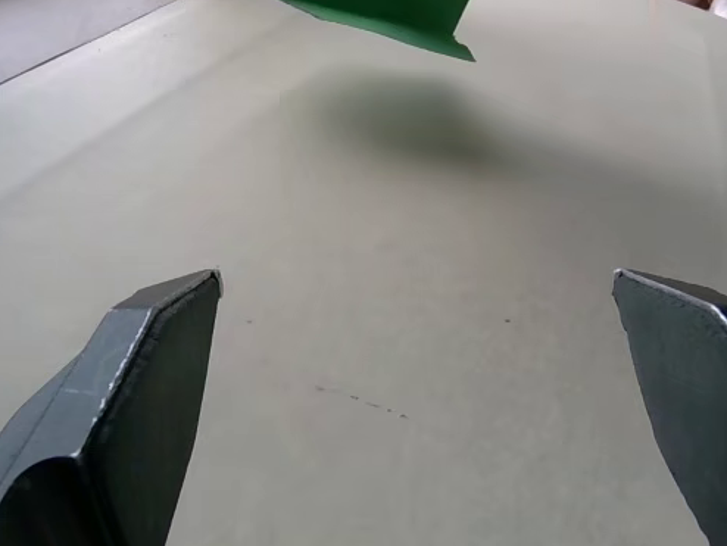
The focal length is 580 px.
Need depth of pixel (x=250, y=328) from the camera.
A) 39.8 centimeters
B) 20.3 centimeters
B) 20.3 centimeters
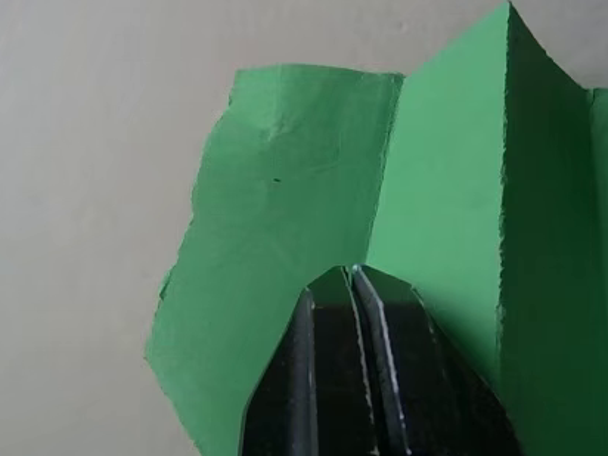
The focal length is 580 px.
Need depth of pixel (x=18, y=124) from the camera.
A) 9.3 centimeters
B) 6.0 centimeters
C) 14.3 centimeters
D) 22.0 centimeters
C) 14.3 centimeters
